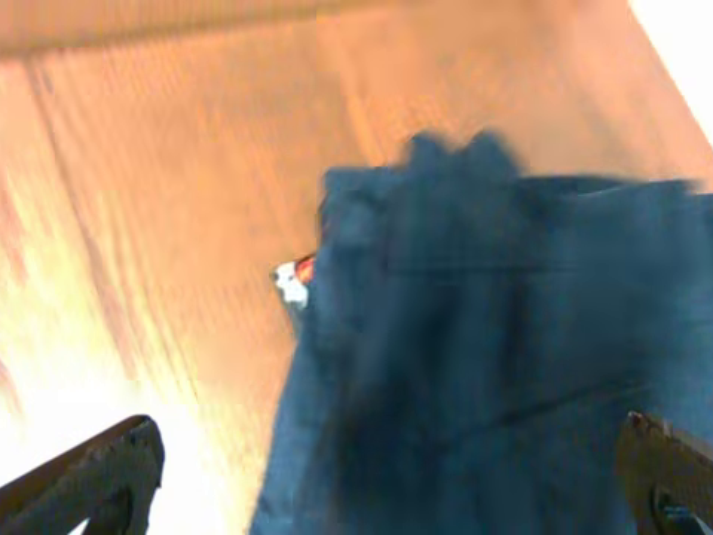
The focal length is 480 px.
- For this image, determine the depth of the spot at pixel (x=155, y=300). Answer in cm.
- 29.2 cm
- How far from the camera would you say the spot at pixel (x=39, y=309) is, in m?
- 0.277 m
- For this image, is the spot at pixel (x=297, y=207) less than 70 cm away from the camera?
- yes
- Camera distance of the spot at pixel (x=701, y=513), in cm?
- 6.7 cm
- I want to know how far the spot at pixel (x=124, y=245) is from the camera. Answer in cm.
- 29.6 cm
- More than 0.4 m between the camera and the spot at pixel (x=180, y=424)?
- no
